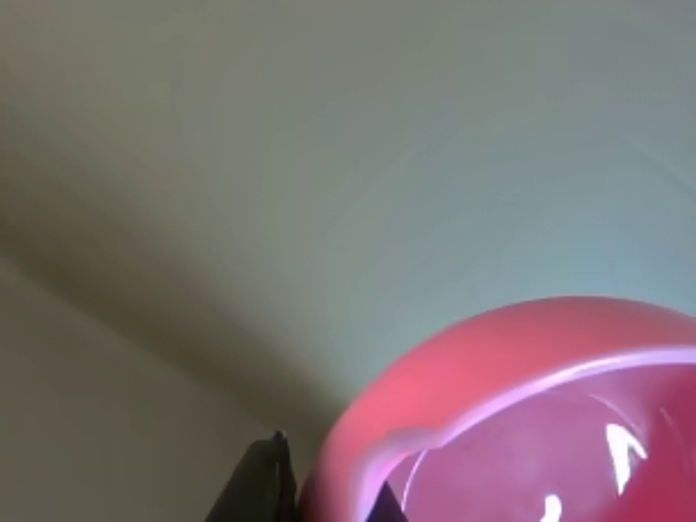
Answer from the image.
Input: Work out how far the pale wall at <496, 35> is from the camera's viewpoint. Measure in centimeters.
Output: about 35.5 centimeters
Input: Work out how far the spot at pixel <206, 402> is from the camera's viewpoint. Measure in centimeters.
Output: about 99.9 centimeters
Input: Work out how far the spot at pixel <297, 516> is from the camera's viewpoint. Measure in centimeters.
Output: about 8.6 centimeters
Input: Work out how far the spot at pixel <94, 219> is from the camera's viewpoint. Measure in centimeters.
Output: about 73.0 centimeters
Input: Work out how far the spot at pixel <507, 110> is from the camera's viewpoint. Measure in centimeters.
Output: about 39.1 centimeters
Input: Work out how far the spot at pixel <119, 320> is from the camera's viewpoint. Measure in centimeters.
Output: about 94.7 centimeters
